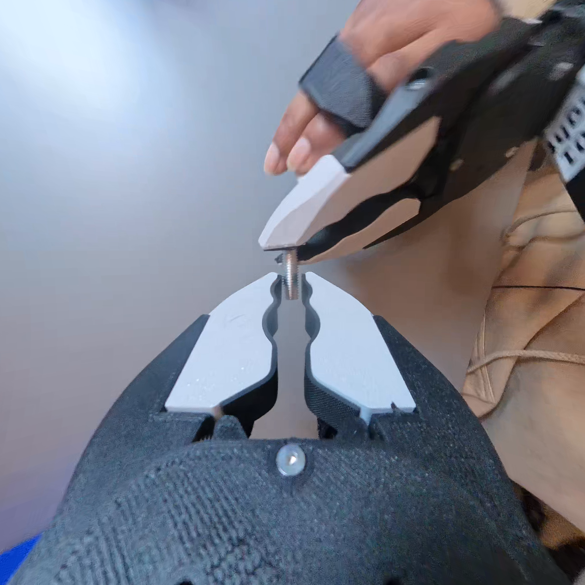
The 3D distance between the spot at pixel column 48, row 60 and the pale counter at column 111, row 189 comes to 9 centimetres.
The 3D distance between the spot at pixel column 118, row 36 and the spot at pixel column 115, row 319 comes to 21 centimetres.
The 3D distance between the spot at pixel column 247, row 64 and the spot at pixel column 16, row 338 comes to 28 centimetres.
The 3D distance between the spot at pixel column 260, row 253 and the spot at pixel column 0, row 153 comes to 19 centimetres.
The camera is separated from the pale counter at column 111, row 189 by 19 centimetres.
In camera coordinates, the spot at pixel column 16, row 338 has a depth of 19 centimetres.
